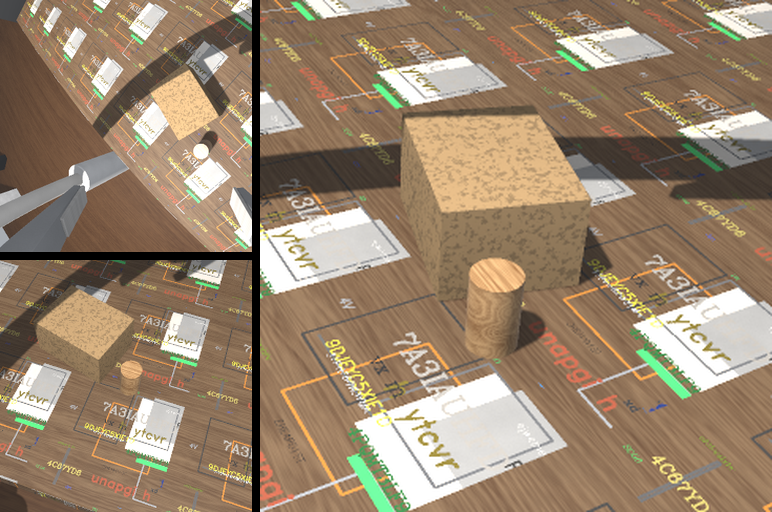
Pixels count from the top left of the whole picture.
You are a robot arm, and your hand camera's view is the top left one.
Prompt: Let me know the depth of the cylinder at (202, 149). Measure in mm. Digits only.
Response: 361

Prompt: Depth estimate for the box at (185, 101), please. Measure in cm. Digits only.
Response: 35.3

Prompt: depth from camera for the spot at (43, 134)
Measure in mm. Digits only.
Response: 2043

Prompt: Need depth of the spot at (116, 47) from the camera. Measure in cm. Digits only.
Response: 49.7

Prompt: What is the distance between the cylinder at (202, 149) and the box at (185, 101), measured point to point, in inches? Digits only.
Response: 3.8

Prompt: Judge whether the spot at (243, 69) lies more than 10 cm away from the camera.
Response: yes

